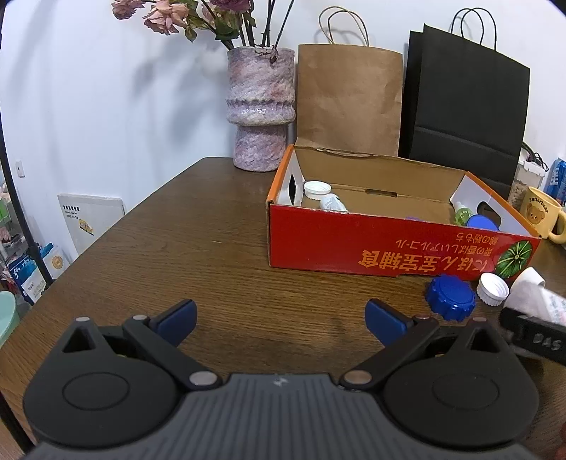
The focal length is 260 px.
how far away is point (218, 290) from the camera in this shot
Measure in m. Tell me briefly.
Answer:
From the lens, point (218, 290) is about 0.237 metres away.
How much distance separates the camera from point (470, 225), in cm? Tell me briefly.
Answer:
Looking through the camera, point (470, 225) is about 28.1 centimetres away.
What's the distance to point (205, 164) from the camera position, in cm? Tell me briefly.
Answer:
From the viewpoint of this photo, point (205, 164) is 54.9 centimetres away.
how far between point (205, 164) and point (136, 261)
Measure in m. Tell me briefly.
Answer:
The distance from point (205, 164) to point (136, 261) is 0.340 metres.
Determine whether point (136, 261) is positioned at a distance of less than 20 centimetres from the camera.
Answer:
no
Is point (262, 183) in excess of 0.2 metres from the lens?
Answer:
yes
